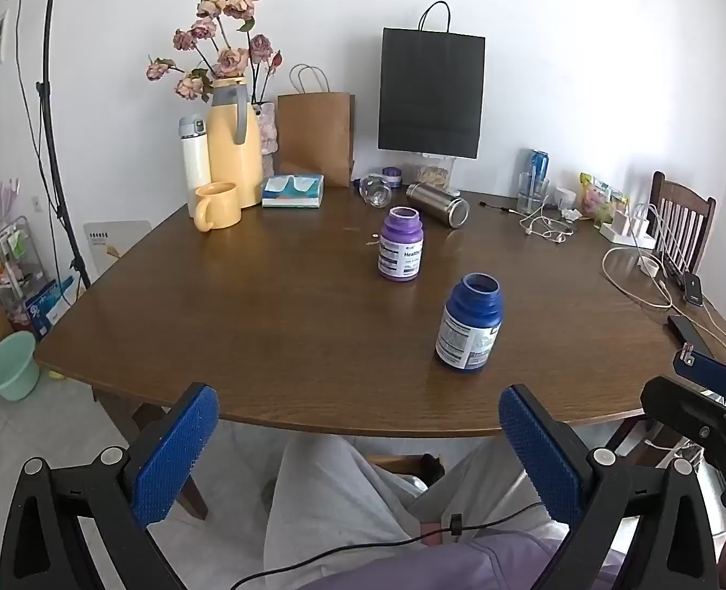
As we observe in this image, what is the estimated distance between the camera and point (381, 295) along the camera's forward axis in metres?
0.467

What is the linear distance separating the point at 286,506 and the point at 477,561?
258mm

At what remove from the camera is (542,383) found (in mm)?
337

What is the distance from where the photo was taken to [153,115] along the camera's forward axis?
0.822 metres

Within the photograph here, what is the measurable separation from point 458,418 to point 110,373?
39.1cm

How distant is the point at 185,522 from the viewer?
74.7 centimetres

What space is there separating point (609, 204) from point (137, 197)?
1588 mm

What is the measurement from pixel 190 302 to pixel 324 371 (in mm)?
227

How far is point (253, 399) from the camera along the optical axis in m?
0.306

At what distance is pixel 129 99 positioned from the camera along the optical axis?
77.6cm

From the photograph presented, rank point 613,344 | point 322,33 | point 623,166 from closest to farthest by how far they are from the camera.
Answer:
1. point 613,344
2. point 322,33
3. point 623,166

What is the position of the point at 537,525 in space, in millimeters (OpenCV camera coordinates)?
(218, 286, 296)

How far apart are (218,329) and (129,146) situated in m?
0.986

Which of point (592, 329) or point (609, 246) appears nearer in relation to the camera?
point (592, 329)

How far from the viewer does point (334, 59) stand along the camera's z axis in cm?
74.1

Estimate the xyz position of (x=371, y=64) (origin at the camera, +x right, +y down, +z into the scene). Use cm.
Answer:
(2.6, -62.4, 74.7)

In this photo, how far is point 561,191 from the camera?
867 millimetres

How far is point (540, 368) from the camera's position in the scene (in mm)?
355

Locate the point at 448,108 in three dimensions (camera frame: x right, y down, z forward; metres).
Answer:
(0.209, -0.449, 0.694)

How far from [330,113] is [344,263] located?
0.491 meters

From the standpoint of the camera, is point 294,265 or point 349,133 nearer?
point 294,265

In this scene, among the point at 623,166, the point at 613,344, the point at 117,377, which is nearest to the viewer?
the point at 117,377

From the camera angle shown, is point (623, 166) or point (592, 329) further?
point (623, 166)
